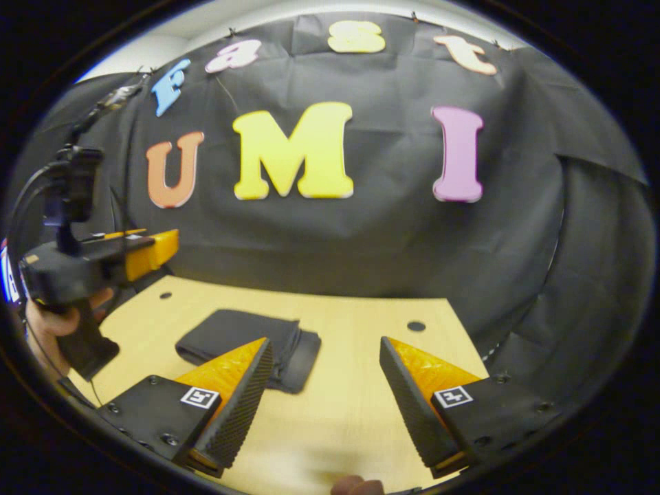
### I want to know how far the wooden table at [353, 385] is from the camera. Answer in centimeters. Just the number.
37.4

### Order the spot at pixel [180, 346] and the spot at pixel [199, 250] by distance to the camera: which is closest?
spot at pixel [180, 346]

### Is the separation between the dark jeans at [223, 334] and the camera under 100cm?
Yes.

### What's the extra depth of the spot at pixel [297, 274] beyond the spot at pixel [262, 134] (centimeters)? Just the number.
14.0

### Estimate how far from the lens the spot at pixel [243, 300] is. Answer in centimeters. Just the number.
67.7

